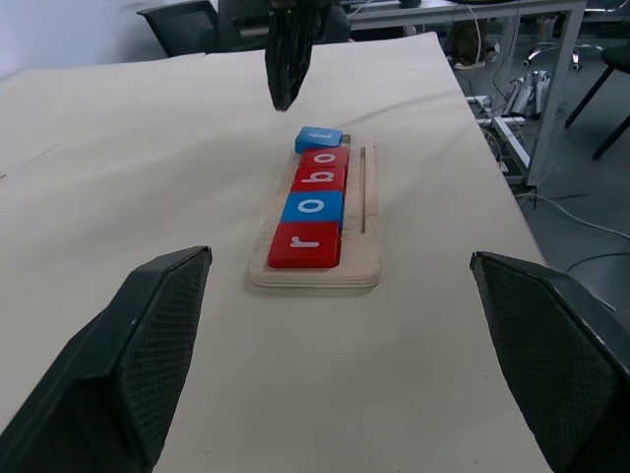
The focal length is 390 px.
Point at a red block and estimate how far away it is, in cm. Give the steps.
Position in the image: (302, 245)
Endpoints: (272, 244), (340, 244)
Size in pixels = 340 - 272 = 68 px
True size ~ 3.2 cm
Distance from the camera = focal length * true size / size in pixels = 390 * 3.2 / 68 = 18.4 cm
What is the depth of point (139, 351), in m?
0.062
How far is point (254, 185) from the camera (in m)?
0.273
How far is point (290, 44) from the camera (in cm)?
28.6
